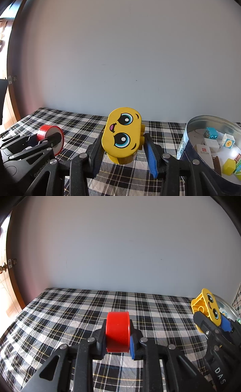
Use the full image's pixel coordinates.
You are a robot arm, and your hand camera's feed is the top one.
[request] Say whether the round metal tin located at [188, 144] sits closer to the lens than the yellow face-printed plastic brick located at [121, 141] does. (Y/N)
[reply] N
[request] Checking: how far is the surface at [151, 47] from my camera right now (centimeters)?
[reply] I'd estimate 25.9 cm.
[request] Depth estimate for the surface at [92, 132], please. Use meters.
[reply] 0.277 m, roughly.
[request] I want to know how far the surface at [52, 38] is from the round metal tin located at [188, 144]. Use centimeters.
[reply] The distance is about 56.8 cm.
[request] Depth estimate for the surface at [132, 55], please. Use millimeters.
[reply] Approximately 279 mm.
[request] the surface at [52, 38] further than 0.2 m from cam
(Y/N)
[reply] Y
